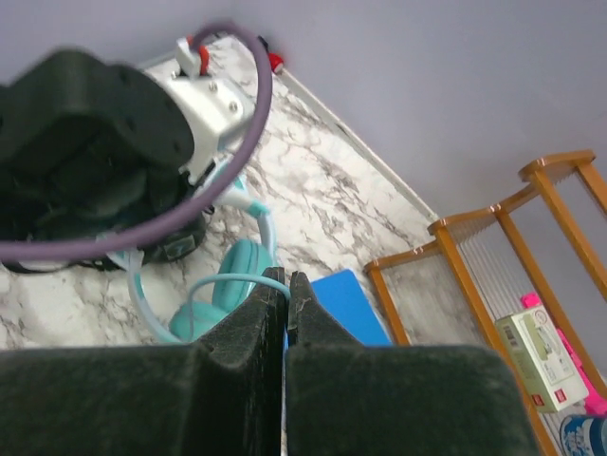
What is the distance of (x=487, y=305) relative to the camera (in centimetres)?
50.2

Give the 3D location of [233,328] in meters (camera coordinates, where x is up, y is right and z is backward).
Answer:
(-0.023, -0.017, -0.088)

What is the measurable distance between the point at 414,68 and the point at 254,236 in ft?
1.237

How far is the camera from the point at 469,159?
0.628m

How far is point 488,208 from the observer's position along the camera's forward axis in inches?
20.78

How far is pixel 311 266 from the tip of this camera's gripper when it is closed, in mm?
466

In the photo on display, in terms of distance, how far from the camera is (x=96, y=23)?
1.989 ft

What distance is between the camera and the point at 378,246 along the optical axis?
2.192 ft

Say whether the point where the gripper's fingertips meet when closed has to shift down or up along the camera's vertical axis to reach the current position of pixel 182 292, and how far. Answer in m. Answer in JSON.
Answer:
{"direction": "down", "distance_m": 0.069}

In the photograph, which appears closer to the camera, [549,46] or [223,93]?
[223,93]

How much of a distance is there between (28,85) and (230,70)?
646 millimetres

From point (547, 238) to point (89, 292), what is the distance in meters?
0.660

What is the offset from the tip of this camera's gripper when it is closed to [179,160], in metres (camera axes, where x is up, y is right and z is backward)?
(0.056, -0.059, -0.041)

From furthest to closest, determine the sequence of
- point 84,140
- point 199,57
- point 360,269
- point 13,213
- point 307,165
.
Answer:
point 307,165 → point 360,269 → point 199,57 → point 13,213 → point 84,140

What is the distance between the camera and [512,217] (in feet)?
1.854

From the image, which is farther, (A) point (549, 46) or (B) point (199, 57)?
(A) point (549, 46)

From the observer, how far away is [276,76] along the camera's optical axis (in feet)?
2.560

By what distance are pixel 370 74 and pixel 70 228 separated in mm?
594

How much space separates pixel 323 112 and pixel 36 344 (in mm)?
625

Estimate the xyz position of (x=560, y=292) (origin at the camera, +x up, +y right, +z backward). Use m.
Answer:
(-0.092, 0.381, -0.552)

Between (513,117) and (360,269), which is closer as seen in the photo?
(513,117)

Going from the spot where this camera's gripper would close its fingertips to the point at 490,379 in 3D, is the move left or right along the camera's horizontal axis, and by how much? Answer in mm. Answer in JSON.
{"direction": "right", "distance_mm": 22}

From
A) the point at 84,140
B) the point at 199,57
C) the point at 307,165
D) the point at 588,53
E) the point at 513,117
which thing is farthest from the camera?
the point at 307,165

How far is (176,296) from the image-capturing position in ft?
1.747

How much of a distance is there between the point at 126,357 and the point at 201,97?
24.4cm

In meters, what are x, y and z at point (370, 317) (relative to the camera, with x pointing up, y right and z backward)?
(-0.138, 0.102, -0.593)

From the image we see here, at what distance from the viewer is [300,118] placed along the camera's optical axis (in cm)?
74.7
